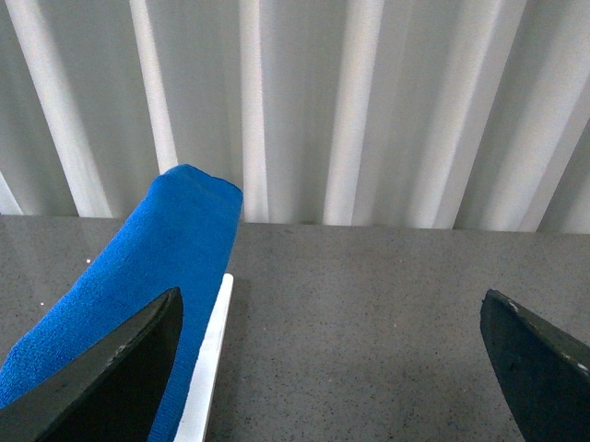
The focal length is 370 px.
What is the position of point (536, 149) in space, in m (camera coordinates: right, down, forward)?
(0.384, -0.122, 0.579)

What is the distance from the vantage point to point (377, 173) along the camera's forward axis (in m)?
0.63

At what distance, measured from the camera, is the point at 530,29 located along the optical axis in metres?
0.52

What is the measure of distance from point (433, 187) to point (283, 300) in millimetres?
333

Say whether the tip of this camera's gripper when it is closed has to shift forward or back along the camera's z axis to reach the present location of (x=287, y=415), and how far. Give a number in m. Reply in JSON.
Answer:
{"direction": "forward", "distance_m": 0.252}

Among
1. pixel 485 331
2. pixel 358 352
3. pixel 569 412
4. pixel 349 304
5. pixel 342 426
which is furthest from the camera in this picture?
pixel 349 304

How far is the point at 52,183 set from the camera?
0.66 metres

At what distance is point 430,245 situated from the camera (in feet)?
2.07

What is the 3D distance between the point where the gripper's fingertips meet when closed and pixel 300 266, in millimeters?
463

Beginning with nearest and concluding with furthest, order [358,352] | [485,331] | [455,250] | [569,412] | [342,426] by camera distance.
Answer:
[569,412] → [485,331] → [342,426] → [358,352] → [455,250]

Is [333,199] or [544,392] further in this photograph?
[333,199]

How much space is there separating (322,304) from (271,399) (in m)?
0.15

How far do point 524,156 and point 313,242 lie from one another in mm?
371

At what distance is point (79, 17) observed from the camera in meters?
0.50

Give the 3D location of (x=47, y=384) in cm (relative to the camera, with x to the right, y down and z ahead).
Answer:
(-4.4, 2.8, 6.5)

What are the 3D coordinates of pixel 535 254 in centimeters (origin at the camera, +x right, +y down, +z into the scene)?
(40.6, 4.8, 61.5)

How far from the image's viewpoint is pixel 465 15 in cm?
49.6

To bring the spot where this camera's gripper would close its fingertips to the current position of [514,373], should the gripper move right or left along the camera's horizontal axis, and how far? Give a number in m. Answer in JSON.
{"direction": "right", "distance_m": 0.043}

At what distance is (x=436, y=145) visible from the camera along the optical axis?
599 millimetres

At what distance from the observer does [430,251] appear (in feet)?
2.01

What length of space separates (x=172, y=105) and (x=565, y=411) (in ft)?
1.85

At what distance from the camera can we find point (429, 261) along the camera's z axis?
58.8 cm

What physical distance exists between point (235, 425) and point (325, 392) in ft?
0.31

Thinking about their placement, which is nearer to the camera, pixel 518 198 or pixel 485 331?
pixel 485 331

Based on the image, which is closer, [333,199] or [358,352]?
[358,352]

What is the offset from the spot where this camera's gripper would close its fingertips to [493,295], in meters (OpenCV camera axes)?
(0.044, -0.003, -0.005)
